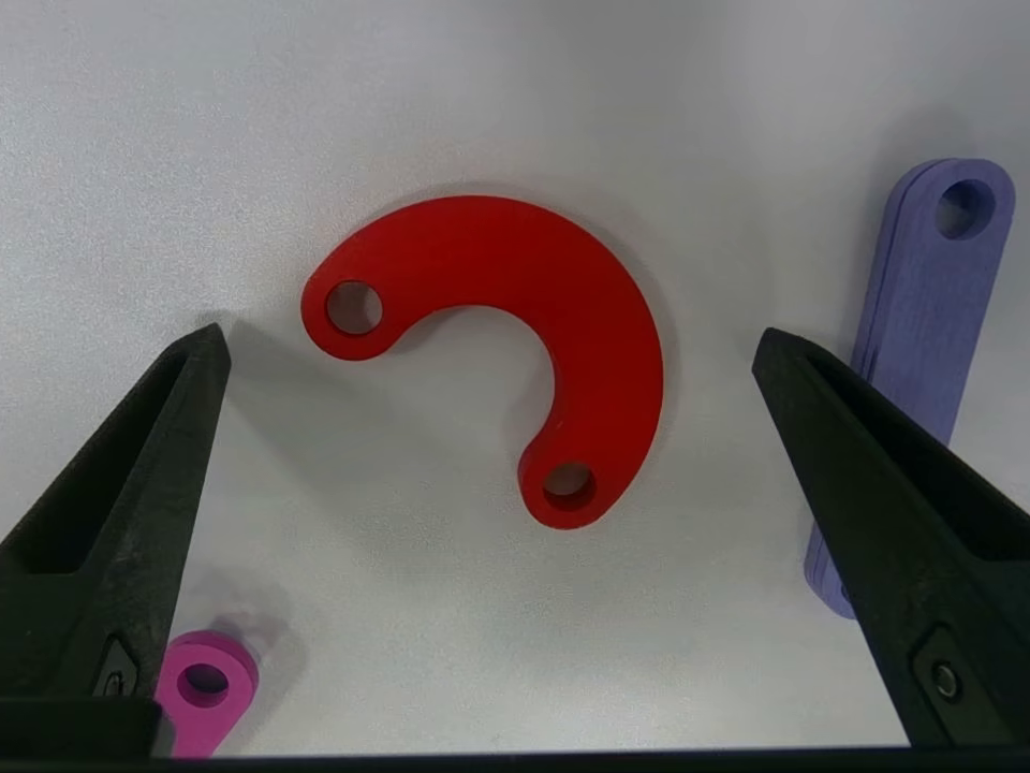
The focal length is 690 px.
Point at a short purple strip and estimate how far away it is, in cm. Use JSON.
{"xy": [921, 366], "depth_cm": 12.3}
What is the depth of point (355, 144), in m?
0.12
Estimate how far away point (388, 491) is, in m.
0.14
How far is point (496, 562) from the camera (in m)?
0.14
